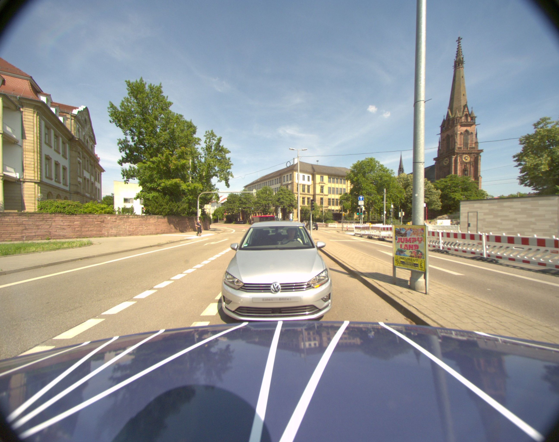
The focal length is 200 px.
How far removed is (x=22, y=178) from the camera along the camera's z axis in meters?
22.5

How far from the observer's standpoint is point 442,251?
9.97 meters

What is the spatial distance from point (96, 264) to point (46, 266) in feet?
4.75

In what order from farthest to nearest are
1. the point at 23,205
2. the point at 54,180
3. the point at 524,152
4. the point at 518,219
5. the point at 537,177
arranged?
1. the point at 524,152
2. the point at 537,177
3. the point at 54,180
4. the point at 23,205
5. the point at 518,219

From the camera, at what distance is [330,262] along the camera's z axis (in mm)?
7681

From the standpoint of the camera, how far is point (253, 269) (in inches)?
123

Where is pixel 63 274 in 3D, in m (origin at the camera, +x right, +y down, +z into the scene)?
(-7.64, 1.80, 6.91)

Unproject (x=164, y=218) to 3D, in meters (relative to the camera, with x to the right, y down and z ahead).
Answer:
(-14.37, -0.60, 24.34)

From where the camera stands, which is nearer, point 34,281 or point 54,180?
point 34,281

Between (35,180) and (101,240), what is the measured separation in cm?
1581

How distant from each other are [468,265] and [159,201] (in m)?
27.2

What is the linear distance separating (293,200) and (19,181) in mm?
51796

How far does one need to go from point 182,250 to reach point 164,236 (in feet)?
37.3

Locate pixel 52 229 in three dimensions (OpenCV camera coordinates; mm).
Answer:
(-18668, 524, 16027)

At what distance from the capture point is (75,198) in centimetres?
3280

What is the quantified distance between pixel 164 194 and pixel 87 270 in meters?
20.8

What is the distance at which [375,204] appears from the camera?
2170 inches

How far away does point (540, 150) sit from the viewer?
35.7 metres

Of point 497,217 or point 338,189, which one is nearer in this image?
point 497,217

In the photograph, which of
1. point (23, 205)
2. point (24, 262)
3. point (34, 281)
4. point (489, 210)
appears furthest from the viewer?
point (23, 205)

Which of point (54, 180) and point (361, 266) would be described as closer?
point (361, 266)

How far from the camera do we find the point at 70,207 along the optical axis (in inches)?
668

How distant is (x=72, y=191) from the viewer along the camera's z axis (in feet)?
107
